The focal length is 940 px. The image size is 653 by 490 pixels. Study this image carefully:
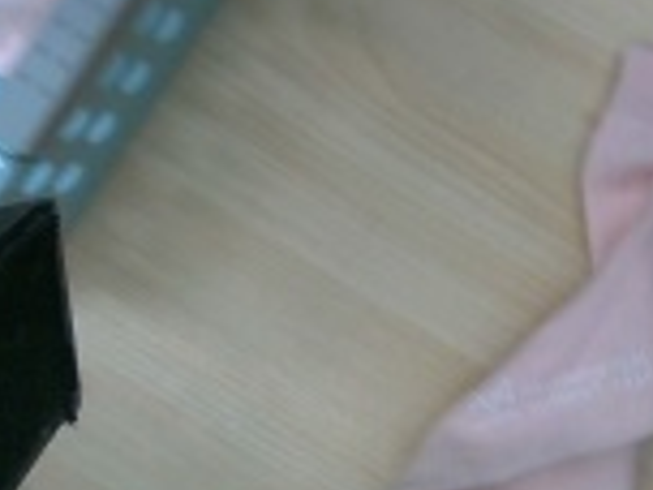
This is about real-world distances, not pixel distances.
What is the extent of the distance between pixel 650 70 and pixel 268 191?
10.4cm

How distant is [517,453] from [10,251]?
182mm

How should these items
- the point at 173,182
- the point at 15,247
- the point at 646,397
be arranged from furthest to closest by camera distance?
the point at 173,182 > the point at 646,397 > the point at 15,247

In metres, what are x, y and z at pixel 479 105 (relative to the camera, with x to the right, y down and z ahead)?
(0.040, -0.036, 0.236)

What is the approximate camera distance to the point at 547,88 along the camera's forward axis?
23.2 cm

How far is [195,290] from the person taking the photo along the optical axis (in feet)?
0.838

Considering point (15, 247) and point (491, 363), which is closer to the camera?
point (15, 247)

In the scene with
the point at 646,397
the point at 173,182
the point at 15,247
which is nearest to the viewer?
the point at 15,247

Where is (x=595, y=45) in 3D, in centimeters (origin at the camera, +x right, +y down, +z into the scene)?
(6.9, -5.1, 22.9)

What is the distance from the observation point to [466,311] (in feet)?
0.788

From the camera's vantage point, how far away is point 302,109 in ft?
0.808

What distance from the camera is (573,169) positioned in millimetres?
232

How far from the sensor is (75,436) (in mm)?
265

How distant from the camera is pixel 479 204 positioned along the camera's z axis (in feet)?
0.780

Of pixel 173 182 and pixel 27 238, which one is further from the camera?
pixel 173 182

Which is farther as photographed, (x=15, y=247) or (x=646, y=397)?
(x=646, y=397)

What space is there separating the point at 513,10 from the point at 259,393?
0.120 metres

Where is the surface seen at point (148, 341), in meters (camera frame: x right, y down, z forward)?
(-0.046, 0.025, 0.259)

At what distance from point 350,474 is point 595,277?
3.22 inches

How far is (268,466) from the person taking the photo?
0.254 meters

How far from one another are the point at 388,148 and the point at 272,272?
45 mm

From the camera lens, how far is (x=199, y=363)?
25.6cm

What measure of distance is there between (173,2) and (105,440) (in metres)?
0.119
